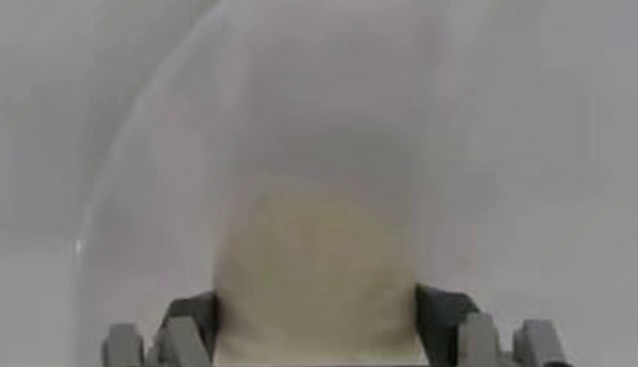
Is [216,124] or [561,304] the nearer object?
[216,124]

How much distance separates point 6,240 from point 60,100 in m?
0.057

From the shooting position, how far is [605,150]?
0.786ft

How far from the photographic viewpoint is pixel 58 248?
24.3 centimetres

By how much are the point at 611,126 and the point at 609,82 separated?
0.016 meters

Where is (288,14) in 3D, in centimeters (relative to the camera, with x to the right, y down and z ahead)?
(-1.0, -5.5, 21.3)

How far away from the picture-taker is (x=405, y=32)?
22.2cm

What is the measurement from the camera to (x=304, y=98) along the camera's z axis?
226 mm

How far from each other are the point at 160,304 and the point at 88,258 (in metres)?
0.030

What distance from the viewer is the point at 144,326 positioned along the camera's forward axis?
23.3 centimetres

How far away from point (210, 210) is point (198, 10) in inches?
2.82

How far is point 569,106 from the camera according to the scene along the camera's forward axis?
0.235 meters

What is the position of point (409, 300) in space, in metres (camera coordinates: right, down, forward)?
(0.031, 0.040, 0.228)

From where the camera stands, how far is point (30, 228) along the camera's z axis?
0.793ft

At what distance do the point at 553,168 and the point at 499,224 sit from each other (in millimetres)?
28

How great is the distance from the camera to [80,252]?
222 millimetres

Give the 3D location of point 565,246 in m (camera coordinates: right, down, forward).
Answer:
(0.090, 0.023, 0.246)

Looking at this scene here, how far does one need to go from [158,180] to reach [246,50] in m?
0.053

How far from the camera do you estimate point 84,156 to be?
0.239m
